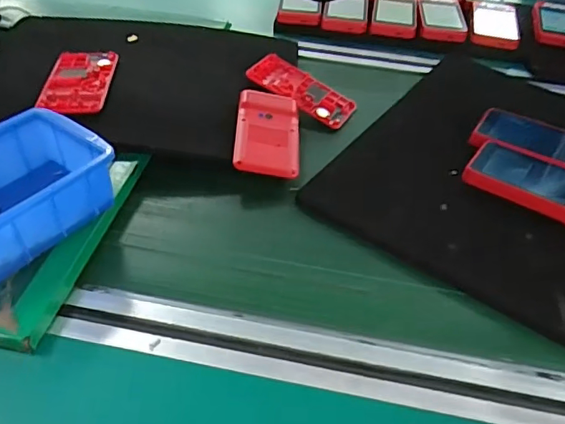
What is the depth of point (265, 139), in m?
0.48
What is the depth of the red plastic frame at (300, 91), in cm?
55.9
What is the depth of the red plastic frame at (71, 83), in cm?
51.4
